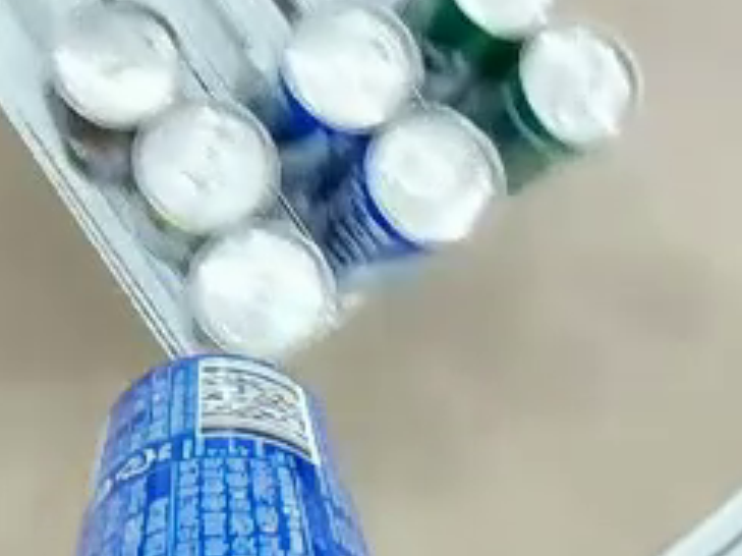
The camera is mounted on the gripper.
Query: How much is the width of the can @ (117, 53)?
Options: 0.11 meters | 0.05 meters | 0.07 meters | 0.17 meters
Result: 0.05 meters
